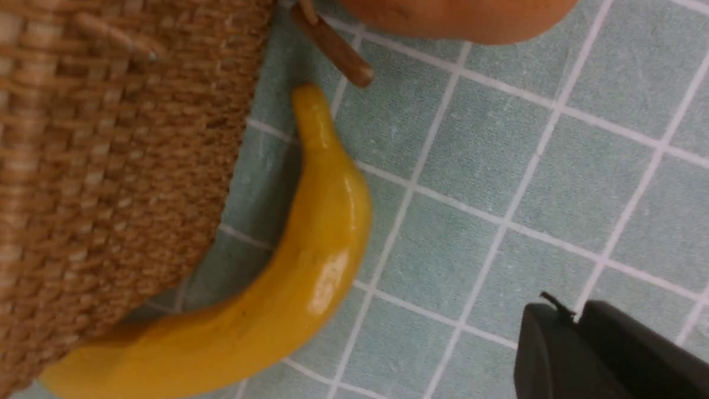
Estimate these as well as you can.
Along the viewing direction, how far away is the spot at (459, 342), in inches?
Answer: about 8.9 inches
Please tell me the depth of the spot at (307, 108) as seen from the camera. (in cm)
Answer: about 19.6 centimetres
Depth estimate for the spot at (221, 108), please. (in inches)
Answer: about 7.1 inches
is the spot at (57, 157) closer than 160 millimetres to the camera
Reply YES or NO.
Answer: YES
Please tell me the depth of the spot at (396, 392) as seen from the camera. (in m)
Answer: about 0.236 metres
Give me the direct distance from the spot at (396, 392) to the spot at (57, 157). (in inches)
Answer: about 6.8 inches
